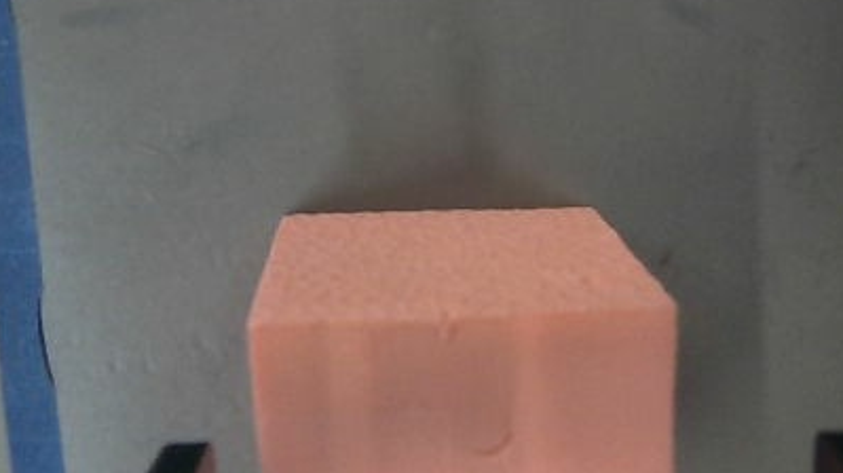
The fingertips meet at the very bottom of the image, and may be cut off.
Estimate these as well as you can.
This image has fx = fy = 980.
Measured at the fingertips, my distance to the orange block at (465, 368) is 4 cm.
